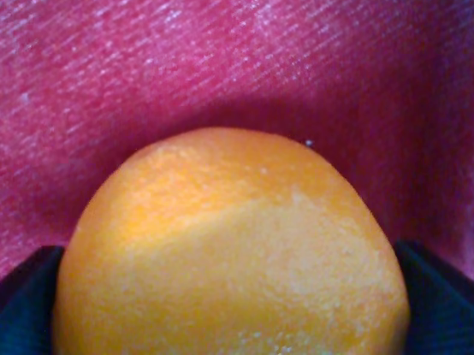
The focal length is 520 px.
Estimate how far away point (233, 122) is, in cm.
12.7
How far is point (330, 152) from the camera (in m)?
0.134
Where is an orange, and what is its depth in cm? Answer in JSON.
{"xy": [232, 245], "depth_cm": 8.3}
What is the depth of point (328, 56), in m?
0.122
